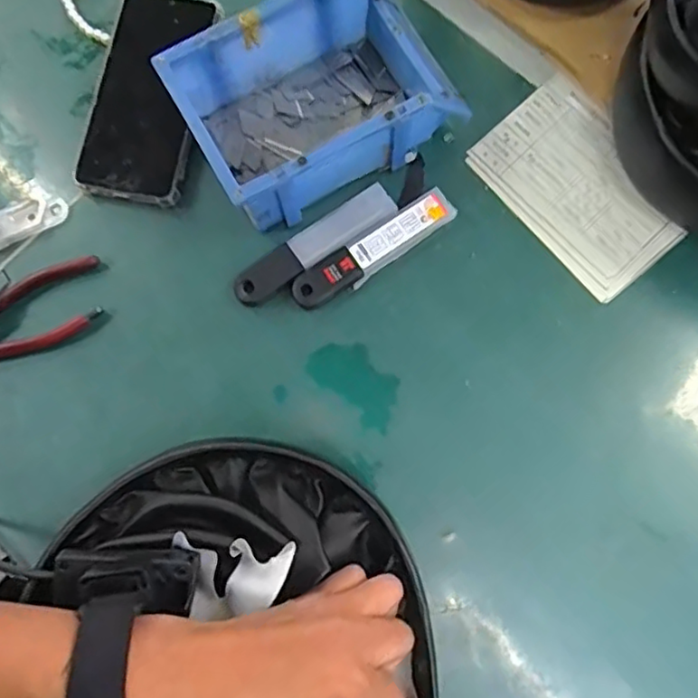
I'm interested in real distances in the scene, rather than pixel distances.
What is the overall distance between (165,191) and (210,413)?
0.553ft

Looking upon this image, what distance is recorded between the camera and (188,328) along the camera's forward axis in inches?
17.75

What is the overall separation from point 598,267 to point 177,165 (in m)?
0.32

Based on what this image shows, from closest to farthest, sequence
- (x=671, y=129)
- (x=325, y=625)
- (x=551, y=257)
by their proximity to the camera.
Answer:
1. (x=325, y=625)
2. (x=671, y=129)
3. (x=551, y=257)

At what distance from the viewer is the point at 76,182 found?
1.559ft

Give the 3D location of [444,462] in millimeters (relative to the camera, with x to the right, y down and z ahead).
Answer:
(64, 76, 428)

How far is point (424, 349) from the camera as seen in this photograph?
1.458 ft

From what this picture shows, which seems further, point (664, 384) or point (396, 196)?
point (396, 196)

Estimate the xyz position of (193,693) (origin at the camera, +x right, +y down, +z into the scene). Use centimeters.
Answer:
(-6.6, 14.6, 27.4)

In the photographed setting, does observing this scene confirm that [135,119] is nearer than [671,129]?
No

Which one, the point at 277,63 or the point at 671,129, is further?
the point at 277,63

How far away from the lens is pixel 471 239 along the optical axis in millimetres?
456

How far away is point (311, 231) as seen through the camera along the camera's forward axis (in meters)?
0.45

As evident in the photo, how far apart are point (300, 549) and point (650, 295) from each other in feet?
0.99

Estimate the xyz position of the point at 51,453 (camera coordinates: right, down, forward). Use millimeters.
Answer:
(-203, 71, 441)

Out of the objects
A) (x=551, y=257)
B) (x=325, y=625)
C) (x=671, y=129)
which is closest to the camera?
(x=325, y=625)

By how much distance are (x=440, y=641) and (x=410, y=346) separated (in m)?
0.19

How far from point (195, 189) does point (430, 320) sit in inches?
7.81

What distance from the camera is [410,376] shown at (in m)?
0.44

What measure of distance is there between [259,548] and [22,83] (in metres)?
0.41

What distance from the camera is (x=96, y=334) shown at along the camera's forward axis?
1.495ft

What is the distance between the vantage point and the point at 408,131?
42.2cm

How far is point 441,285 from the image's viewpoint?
450 millimetres
